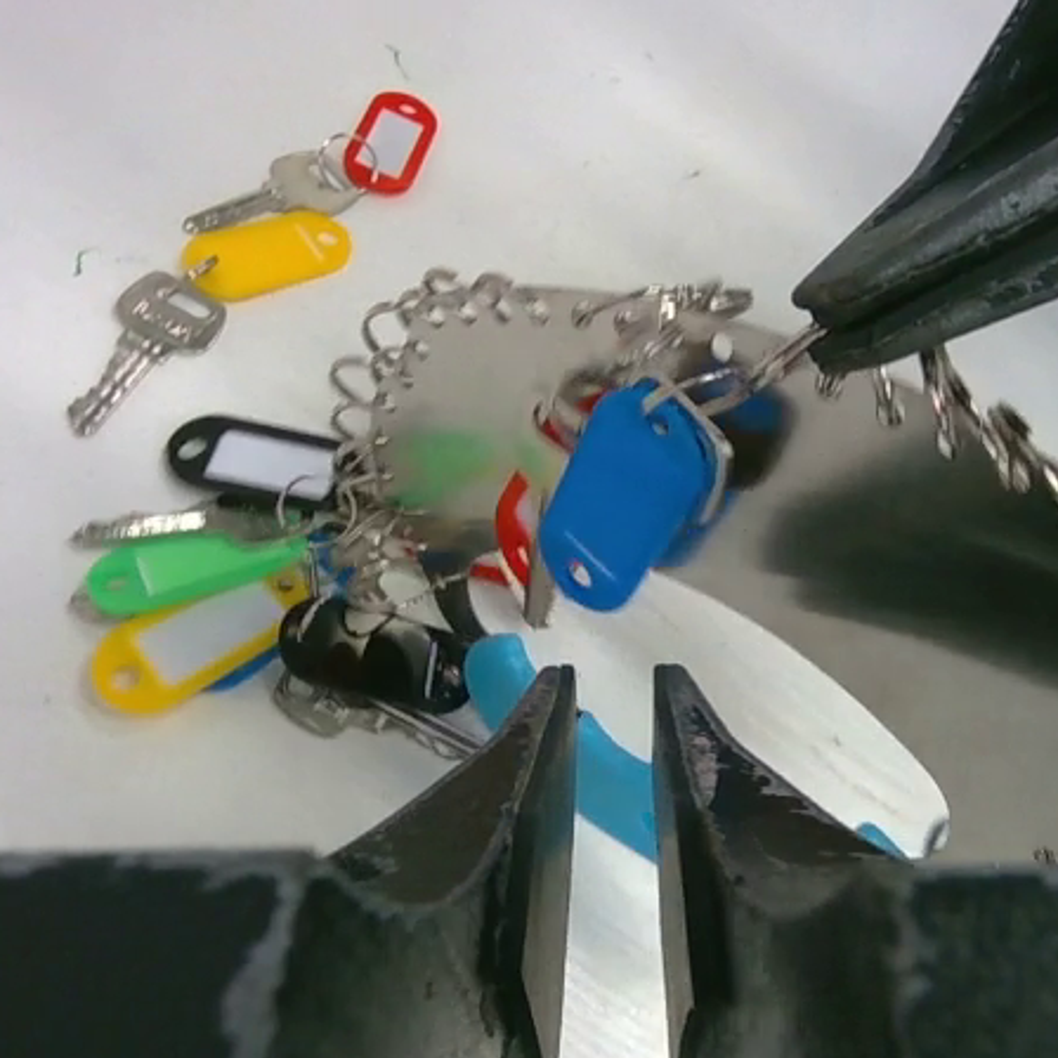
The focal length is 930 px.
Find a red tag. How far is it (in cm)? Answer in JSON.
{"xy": [393, 135], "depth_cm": 29.9}
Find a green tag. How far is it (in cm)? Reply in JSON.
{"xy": [147, 577], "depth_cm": 20.8}
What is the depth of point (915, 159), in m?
0.404
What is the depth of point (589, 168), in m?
0.326
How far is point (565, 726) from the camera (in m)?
0.119
